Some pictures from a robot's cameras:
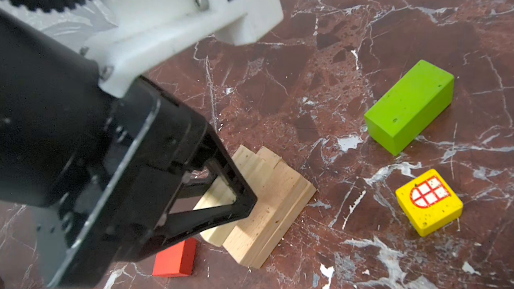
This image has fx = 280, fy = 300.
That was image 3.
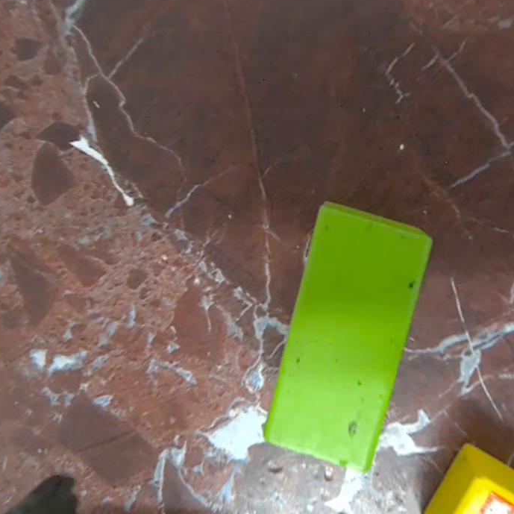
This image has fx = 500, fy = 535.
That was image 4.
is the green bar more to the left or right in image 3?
right

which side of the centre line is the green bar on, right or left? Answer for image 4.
right

